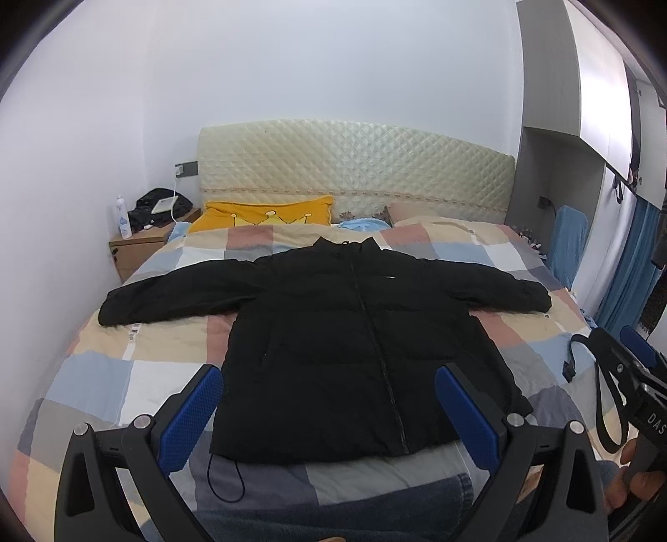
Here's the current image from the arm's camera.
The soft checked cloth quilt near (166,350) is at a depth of 18.7in.
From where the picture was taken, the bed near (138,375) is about 16.0in away.
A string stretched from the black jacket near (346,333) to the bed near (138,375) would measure 18.1in.
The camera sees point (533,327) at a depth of 23.8in.
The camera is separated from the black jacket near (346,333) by 20.1in.
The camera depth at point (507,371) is 15.9in.
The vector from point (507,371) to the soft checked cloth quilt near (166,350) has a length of 28.3in.
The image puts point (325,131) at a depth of 41.3in.
